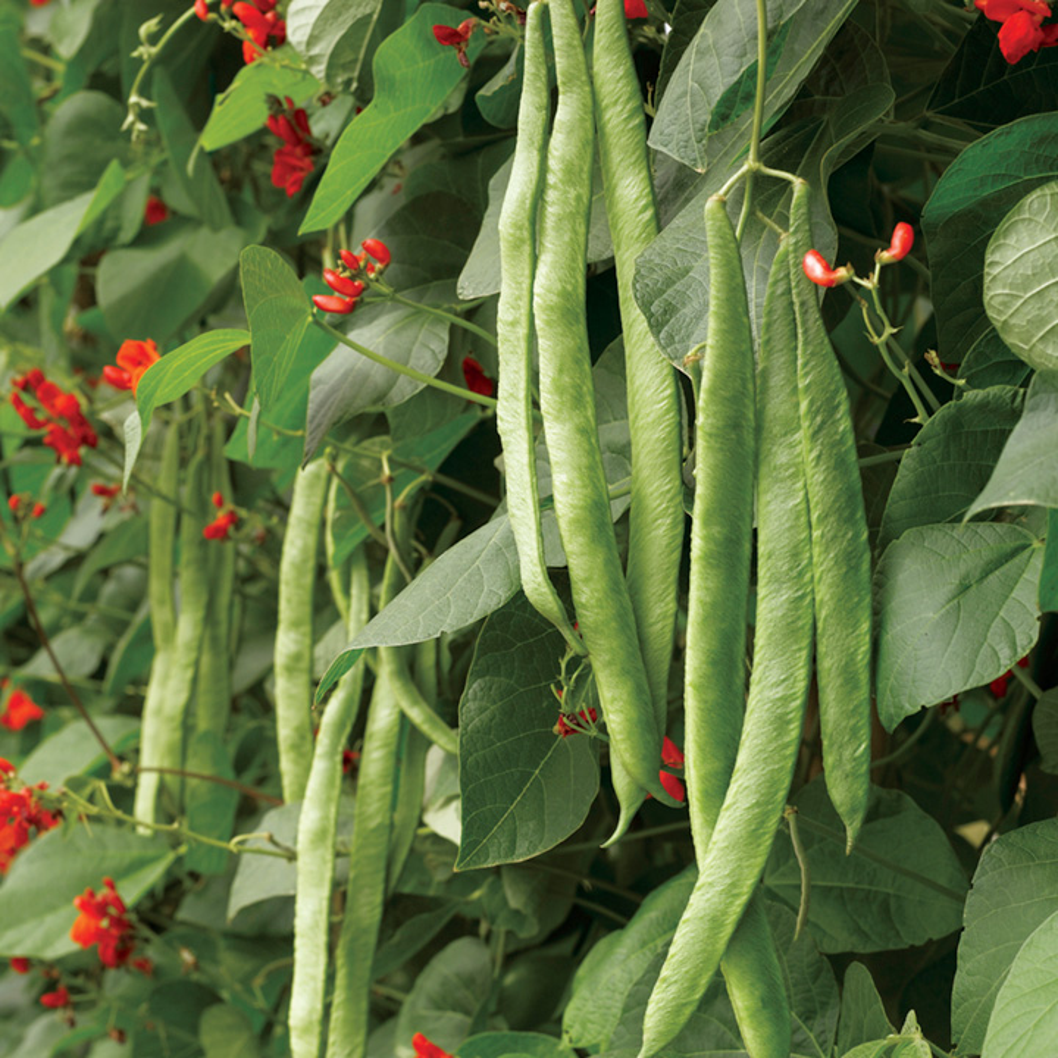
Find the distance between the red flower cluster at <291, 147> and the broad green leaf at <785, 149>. 26.8 centimeters.
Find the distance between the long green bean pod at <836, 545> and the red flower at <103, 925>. 50.3 centimeters.
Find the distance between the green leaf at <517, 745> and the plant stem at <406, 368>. 15.1 centimeters.
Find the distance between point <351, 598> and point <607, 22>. 30.0 centimeters.
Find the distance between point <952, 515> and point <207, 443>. 51.2 centimeters.
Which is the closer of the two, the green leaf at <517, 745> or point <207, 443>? The green leaf at <517, 745>.
